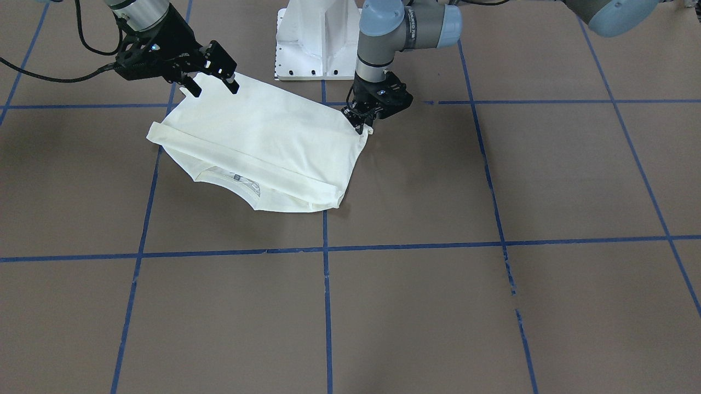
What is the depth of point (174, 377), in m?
0.717
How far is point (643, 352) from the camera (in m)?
0.776
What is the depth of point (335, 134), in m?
0.924
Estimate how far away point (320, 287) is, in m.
0.799
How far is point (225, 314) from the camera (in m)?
0.766
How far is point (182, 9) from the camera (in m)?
1.119
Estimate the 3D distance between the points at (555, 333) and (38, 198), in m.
1.160
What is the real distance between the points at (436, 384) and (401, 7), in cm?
70.1
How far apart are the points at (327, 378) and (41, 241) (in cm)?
67.3
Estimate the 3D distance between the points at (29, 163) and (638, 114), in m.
1.554
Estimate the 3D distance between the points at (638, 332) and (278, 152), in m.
0.879
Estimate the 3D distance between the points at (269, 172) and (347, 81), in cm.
34.0
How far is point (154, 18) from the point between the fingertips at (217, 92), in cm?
18.3
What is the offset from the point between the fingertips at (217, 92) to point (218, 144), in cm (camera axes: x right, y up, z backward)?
-6.4, -7.4, -18.7
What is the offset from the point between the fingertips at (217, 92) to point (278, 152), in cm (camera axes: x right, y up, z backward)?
8.1, -9.2, -19.0
